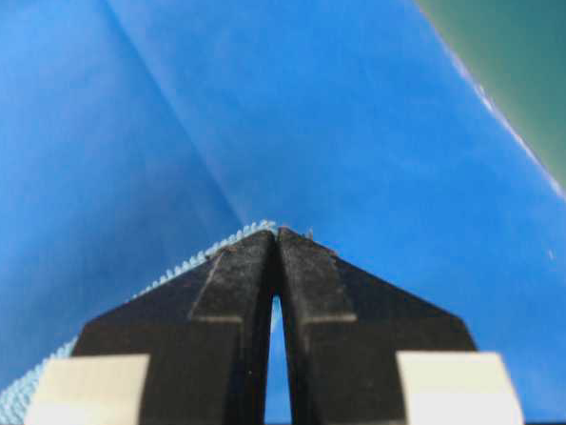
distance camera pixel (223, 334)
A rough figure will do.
I'd estimate 8 cm.
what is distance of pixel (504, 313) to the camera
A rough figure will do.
About 34 cm from the camera.
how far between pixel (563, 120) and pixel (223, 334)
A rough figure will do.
36 cm
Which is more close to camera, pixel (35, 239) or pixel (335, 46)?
The closer one is pixel (35, 239).
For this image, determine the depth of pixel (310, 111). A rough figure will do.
Estimated at 37 cm.
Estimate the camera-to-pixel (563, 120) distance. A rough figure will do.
Pixel (563, 120) sits about 38 cm away.
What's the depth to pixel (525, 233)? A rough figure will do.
35 cm.
